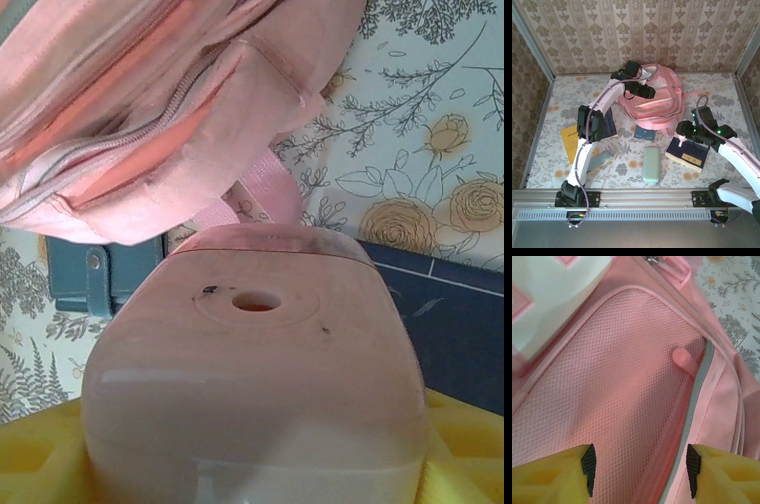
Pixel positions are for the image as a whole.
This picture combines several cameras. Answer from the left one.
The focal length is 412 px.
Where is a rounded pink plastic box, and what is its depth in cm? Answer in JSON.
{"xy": [255, 358], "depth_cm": 5.6}
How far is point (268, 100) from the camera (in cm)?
19.2
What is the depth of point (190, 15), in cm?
20.8
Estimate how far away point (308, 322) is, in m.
0.062
